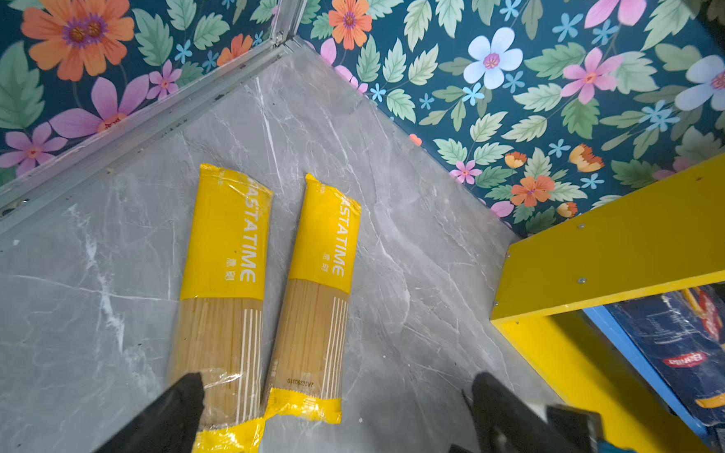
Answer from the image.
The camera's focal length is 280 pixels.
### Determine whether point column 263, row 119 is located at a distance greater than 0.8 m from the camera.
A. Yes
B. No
B. No

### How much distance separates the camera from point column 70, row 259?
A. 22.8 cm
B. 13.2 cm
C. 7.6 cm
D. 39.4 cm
A. 22.8 cm

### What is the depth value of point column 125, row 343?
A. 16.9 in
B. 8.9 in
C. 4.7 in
B. 8.9 in

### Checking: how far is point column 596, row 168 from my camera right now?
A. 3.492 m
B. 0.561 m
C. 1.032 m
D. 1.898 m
B. 0.561 m

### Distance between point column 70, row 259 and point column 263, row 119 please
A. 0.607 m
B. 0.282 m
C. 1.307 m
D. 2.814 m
B. 0.282 m

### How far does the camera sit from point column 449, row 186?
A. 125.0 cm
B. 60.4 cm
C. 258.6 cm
B. 60.4 cm

